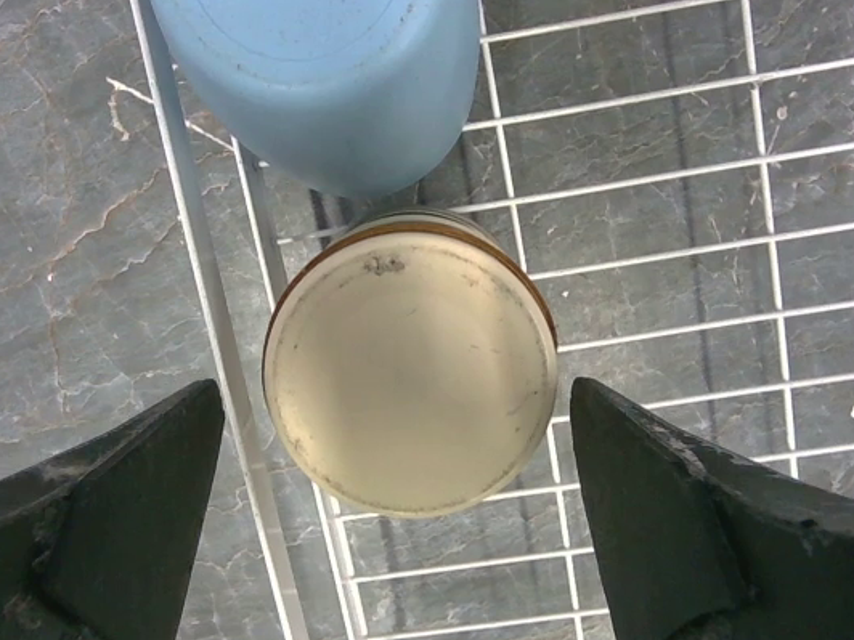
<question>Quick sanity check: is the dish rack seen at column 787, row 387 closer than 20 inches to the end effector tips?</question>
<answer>Yep.</answer>
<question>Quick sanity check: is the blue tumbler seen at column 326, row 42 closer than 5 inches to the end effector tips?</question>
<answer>Yep.</answer>
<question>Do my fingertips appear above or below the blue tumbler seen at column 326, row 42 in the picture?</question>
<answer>Below.</answer>
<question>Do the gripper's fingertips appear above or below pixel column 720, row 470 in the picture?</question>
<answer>Above.</answer>
